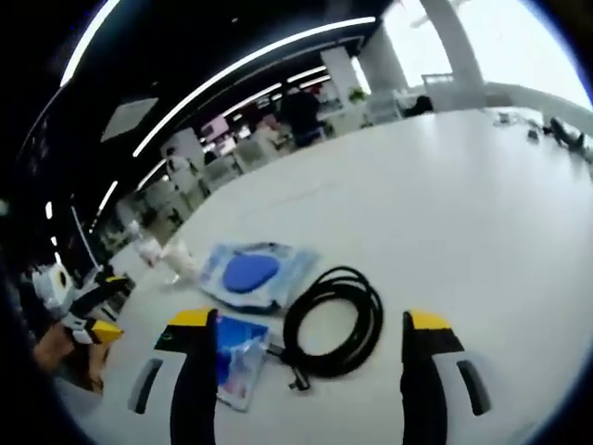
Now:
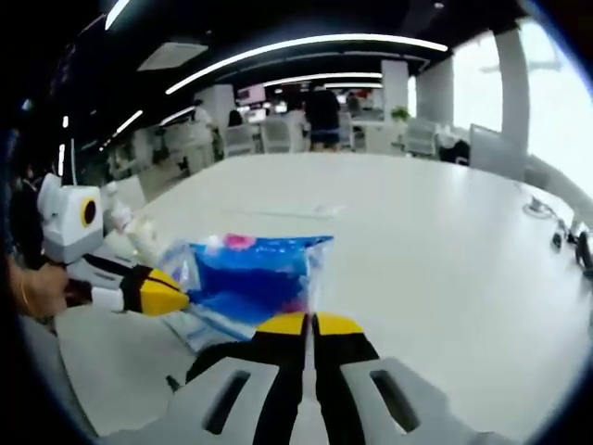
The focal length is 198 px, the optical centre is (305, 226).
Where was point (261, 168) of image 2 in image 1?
[258, 179]
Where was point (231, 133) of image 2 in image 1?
[210, 170]
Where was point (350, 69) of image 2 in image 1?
[296, 72]
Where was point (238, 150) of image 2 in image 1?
[223, 181]
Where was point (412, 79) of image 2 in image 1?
[354, 59]
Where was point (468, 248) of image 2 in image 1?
[456, 162]
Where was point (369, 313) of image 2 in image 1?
[406, 222]
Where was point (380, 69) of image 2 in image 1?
[322, 62]
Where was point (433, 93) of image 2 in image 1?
[378, 64]
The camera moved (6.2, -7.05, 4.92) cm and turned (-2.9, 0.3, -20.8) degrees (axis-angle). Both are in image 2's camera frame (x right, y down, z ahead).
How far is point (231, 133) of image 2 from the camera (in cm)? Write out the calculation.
In image 1: (210, 170)
Lens distortion: too large to triangulate
Depth by eye ≈ 267.6 cm
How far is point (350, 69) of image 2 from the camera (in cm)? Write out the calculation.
In image 1: (296, 72)
Lens distortion: too large to triangulate
Depth by eye ≈ 408.7 cm
